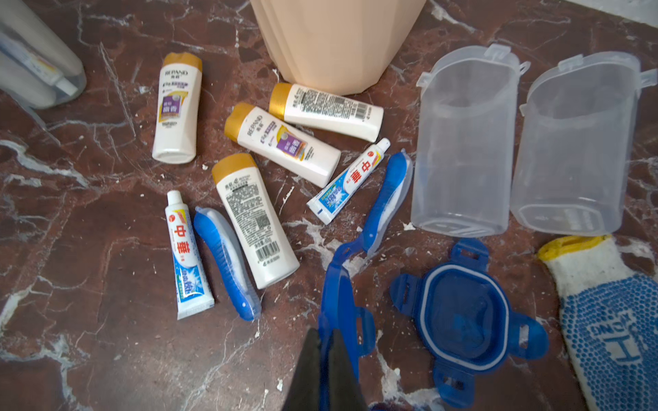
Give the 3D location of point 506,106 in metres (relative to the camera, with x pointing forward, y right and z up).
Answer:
(0.193, 0.155, 0.078)

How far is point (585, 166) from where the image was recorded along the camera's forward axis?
18.7 cm

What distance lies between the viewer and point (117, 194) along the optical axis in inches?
9.17

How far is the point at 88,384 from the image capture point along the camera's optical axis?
0.19 metres

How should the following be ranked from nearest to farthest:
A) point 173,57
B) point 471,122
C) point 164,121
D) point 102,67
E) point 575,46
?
point 471,122 < point 164,121 < point 173,57 < point 102,67 < point 575,46

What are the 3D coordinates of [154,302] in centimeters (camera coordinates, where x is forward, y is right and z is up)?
(20.6, -14.9, -8.0)

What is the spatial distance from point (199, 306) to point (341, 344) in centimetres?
16.5

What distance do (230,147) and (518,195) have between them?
287mm

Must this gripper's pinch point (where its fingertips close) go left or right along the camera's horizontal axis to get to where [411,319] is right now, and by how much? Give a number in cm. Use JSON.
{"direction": "right", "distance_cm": 8.2}

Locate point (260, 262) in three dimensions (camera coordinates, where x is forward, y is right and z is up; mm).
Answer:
(194, -51, -44)

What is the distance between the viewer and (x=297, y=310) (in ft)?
0.69

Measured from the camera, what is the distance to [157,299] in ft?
0.68

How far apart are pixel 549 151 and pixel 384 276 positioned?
0.18 metres

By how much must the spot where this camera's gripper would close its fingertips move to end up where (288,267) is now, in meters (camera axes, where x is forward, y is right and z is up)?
(0.101, -0.028, 0.003)

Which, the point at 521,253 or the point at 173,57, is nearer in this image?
the point at 521,253

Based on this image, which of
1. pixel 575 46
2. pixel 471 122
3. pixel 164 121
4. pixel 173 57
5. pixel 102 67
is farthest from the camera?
pixel 575 46

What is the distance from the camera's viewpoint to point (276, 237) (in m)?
0.20

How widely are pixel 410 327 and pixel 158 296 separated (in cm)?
22.9

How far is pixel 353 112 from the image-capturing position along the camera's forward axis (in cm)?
23.8

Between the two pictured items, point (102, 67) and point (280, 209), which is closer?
point (280, 209)

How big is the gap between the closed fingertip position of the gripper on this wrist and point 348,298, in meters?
0.04

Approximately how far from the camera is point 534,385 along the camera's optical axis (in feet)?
0.65

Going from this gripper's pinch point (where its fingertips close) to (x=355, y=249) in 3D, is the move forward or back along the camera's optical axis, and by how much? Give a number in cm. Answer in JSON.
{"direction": "forward", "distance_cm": 11.7}

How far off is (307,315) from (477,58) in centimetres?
25.3

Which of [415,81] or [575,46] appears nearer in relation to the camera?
[415,81]

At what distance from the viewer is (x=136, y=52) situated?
0.28 meters

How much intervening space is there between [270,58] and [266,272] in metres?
0.24
